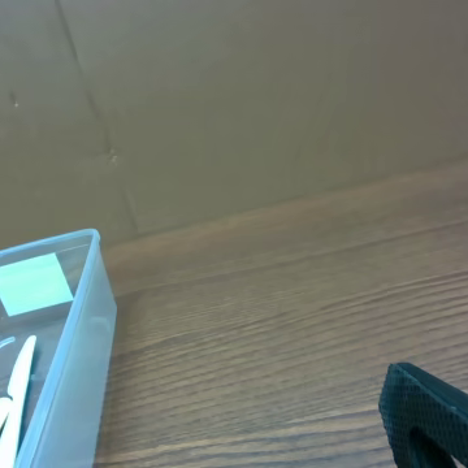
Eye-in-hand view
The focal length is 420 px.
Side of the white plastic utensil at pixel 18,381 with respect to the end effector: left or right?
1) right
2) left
2) left
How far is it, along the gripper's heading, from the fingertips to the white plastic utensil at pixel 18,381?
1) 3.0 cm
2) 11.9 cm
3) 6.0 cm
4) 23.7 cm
4) 23.7 cm
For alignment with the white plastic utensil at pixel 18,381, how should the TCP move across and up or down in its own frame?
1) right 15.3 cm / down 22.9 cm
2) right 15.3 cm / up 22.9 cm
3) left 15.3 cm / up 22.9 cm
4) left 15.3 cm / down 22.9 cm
4) left 15.3 cm / down 22.9 cm
